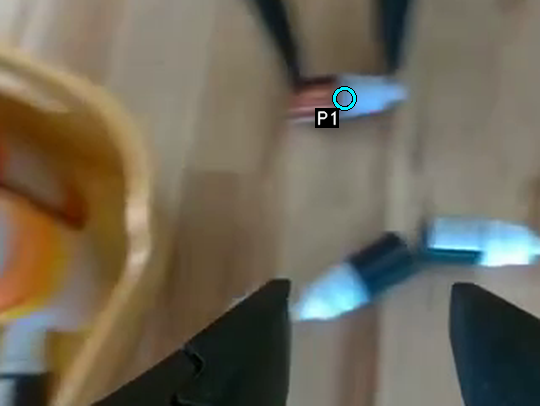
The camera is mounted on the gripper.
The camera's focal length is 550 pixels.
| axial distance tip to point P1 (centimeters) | 12.6 |
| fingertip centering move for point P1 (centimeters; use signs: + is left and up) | (0.5, 2.4) |
